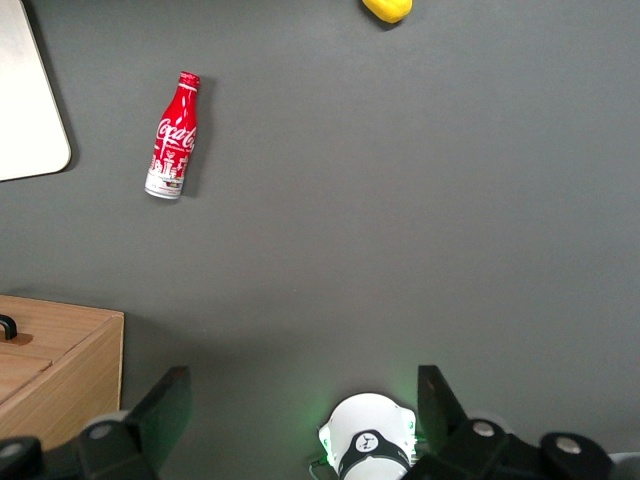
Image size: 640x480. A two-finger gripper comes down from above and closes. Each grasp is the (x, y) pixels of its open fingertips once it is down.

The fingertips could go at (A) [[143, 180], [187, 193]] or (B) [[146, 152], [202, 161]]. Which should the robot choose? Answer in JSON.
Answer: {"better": "B", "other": "off_balance"}

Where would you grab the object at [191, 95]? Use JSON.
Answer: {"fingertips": [[155, 129], [200, 145]]}

